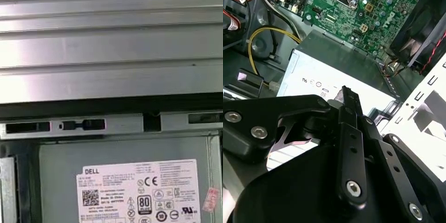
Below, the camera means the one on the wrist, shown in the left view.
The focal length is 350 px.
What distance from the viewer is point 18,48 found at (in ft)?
1.30

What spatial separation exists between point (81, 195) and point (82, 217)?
1.3cm

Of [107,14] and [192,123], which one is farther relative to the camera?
[107,14]

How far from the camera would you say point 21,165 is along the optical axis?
0.21m

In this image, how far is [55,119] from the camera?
0.22 meters

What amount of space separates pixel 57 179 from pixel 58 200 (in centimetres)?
1.3

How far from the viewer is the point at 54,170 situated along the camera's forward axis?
0.22m

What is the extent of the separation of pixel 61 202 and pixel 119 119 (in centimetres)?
6.4

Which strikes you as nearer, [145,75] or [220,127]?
[220,127]

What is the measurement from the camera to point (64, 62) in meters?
0.39

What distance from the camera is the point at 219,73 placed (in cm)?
39.2

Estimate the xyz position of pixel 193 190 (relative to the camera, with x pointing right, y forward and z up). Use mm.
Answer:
(52, 218, -50)

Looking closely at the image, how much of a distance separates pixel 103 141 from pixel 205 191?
0.238 feet

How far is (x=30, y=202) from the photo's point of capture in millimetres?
209

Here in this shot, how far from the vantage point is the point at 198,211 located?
216mm

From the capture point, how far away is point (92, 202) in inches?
8.56

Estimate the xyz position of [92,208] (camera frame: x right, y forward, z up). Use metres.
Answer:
(-0.012, 0.217, -0.061)

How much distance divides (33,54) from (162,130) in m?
0.23

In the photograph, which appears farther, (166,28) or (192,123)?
(166,28)

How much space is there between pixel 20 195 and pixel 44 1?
26.1 centimetres

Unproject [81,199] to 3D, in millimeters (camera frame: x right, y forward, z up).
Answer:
(-19, 218, -56)
